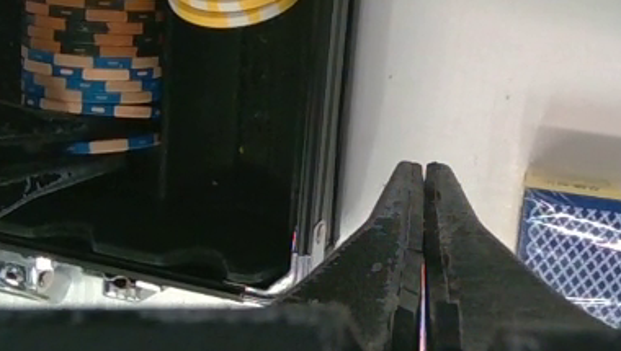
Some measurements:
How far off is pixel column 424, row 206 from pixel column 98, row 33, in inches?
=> Approximately 4.9 inches
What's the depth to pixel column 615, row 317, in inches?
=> Approximately 7.6 inches
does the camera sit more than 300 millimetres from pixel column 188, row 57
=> No
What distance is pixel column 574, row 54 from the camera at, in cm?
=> Approximately 19.8 centimetres
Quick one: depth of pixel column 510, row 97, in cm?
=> Approximately 20.8 centimetres
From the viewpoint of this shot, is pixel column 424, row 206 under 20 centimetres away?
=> Yes
